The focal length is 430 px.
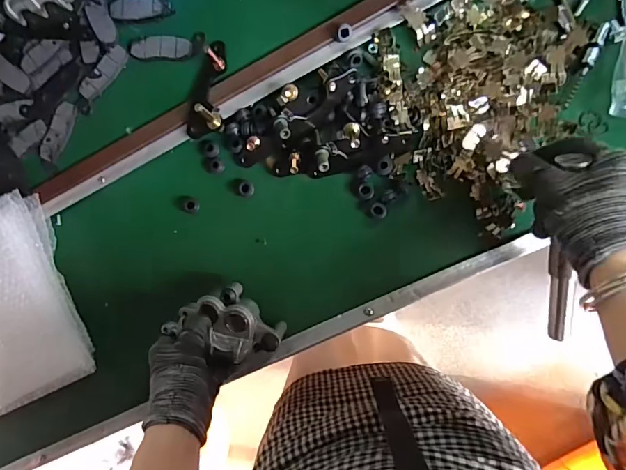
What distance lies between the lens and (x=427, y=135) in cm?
45.2

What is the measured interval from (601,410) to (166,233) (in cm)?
42.3

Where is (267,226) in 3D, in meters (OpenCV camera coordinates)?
(-0.053, -0.010, 0.476)

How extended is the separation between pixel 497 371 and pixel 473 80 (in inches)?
37.14

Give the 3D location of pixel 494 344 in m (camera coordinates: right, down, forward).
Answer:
(0.473, 0.290, 1.168)

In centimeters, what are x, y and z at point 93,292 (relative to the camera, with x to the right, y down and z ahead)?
(-26.2, 6.9, 48.6)

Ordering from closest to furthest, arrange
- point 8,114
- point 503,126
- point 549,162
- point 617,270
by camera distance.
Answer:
1. point 617,270
2. point 549,162
3. point 503,126
4. point 8,114

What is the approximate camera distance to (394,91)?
0.451 m

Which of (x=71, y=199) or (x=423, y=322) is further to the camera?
(x=423, y=322)

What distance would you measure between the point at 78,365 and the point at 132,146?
0.839 feet

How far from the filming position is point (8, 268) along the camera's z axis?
1.397 feet

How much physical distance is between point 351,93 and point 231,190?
167mm

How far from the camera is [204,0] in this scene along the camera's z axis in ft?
1.574

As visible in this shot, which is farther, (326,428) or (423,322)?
(423,322)

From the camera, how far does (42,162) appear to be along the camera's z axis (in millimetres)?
490

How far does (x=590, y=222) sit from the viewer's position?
0.323 meters

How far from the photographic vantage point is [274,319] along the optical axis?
0.468 m

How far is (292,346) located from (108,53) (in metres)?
0.403

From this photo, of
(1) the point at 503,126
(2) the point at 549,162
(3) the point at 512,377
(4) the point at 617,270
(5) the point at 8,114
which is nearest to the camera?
(4) the point at 617,270

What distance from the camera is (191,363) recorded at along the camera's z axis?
37.0cm

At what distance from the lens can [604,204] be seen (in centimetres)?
32.5

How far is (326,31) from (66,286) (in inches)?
16.26

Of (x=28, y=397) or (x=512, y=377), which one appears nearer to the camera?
(x=28, y=397)
